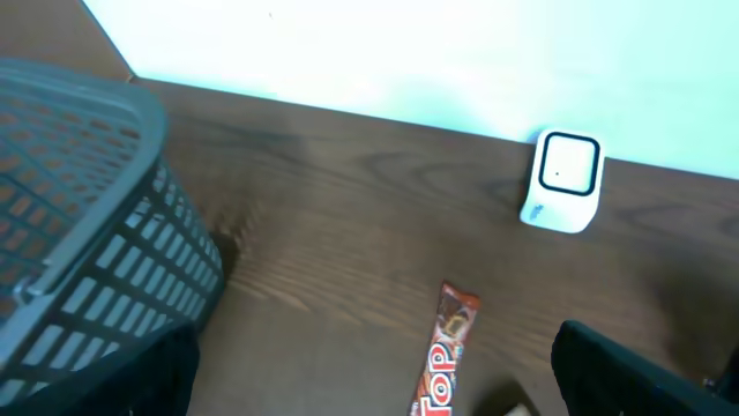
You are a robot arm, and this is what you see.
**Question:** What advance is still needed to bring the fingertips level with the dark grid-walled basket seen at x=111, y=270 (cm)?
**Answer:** 16.9 cm

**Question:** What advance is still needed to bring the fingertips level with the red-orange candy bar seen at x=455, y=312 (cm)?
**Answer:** 29.3 cm

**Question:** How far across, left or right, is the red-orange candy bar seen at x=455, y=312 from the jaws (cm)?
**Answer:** 10.4 cm to the right

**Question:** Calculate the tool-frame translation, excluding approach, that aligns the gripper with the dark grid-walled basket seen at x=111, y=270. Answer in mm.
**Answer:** 204 mm to the left, then 100 mm down

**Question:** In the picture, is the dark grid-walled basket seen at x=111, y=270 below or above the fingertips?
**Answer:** above

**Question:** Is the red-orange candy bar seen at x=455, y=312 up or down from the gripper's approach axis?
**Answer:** down

